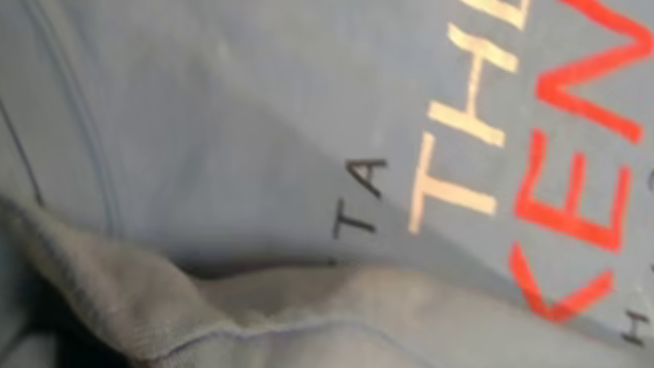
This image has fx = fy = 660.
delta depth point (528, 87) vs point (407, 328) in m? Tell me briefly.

By about 0.035 m.

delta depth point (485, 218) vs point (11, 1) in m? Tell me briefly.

By about 0.078 m.

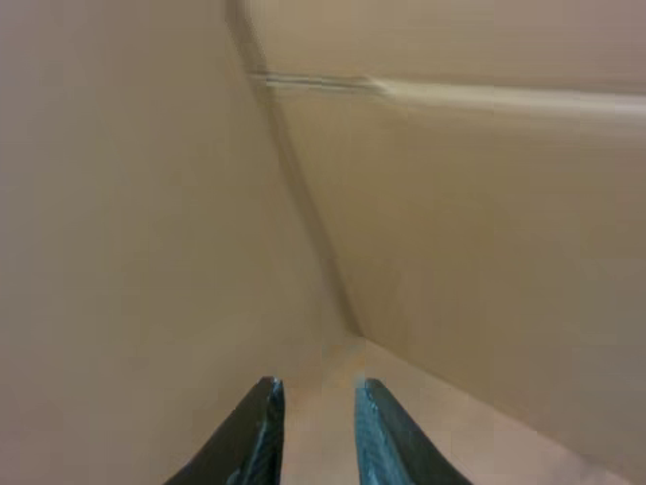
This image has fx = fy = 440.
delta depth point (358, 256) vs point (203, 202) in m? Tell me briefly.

By about 0.102 m.

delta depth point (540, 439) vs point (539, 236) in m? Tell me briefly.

By about 0.182 m.

